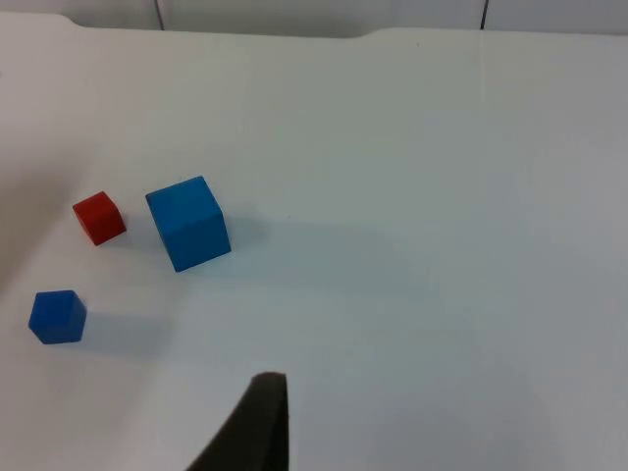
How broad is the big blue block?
5.0 cm.

